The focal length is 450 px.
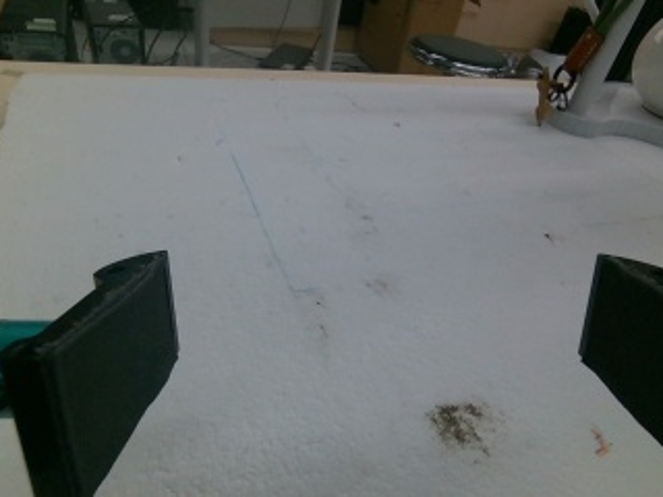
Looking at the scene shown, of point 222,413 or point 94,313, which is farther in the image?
point 222,413

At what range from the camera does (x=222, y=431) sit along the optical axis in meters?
0.15

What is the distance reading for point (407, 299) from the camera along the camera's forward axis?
0.702 ft

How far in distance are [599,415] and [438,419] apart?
2.76 inches

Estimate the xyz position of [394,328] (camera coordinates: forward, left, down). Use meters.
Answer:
(0.199, -0.028, 0.035)

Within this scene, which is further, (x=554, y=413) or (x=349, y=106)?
(x=349, y=106)

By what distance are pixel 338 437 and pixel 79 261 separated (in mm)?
136

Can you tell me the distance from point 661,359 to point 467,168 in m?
0.27

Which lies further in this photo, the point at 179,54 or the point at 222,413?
the point at 179,54

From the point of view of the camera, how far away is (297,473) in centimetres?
14.5

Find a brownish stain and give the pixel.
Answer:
(458, 423)

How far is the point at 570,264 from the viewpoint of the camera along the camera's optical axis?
0.26m

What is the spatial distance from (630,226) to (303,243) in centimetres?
22.9

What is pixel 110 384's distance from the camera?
0.07 m

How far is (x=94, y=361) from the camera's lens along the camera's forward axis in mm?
64

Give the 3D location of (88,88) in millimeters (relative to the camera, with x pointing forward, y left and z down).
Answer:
(334, 182, -120)

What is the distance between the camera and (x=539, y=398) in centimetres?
18.2

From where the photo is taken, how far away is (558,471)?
159 millimetres
